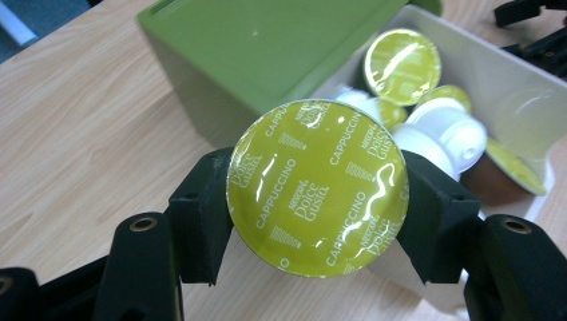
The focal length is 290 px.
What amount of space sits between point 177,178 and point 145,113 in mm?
88

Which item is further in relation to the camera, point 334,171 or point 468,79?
point 468,79

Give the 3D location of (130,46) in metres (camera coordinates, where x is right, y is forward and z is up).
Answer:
(-0.184, 0.346, 0.138)

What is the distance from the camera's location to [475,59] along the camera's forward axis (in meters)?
0.187

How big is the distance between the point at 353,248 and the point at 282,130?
3.5 cm

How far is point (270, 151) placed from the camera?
77 mm

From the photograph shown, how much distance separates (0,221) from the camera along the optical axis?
257 millimetres

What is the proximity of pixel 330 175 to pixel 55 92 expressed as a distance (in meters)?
0.369

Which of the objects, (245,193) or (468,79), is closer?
(245,193)

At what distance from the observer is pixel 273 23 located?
0.177 meters

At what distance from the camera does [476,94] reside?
203 mm

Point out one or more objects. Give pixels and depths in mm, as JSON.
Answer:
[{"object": "yellow-green foil-topped coffee capsule", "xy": [317, 187], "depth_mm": 73}]

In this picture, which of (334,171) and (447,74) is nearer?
(334,171)

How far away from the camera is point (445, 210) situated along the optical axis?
0.067m

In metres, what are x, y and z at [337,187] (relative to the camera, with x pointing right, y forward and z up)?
(0.014, 0.073, -0.007)

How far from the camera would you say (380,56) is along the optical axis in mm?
196

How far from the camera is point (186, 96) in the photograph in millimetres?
223
